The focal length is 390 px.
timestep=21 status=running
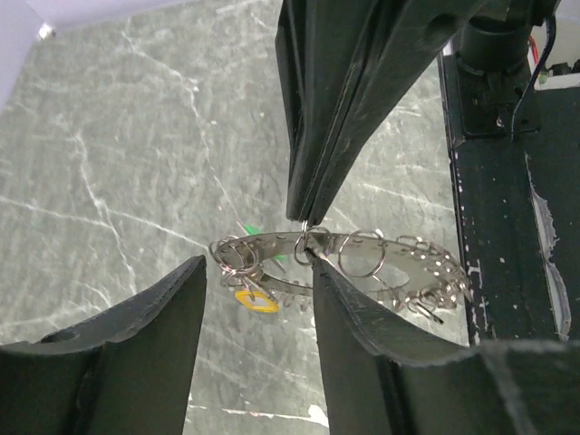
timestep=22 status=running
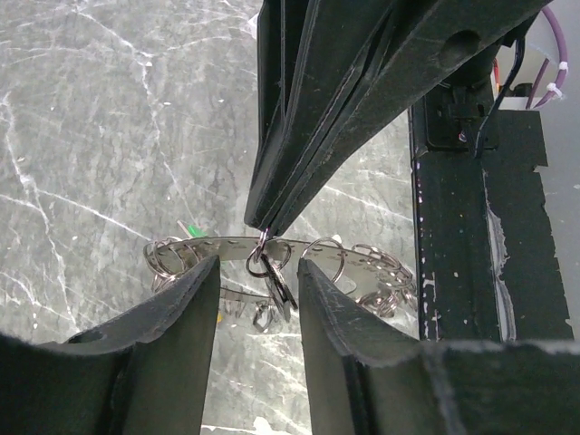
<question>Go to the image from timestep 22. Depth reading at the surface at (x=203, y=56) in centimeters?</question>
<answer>48.9 centimeters</answer>
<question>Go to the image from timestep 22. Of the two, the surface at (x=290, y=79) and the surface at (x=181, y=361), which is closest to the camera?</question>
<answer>the surface at (x=181, y=361)</answer>
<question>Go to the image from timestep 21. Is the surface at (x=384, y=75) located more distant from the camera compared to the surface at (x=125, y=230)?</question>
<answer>no</answer>
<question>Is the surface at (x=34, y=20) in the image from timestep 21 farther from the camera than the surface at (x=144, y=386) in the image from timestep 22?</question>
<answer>yes</answer>
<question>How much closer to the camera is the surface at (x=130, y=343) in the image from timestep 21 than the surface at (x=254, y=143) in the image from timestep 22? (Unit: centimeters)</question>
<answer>35.8 centimeters</answer>
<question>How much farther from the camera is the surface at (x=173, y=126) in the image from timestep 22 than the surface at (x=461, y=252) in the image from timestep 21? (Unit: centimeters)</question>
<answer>8.4 centimeters</answer>
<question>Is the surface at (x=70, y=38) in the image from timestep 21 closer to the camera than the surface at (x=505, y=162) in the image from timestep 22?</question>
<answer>no</answer>
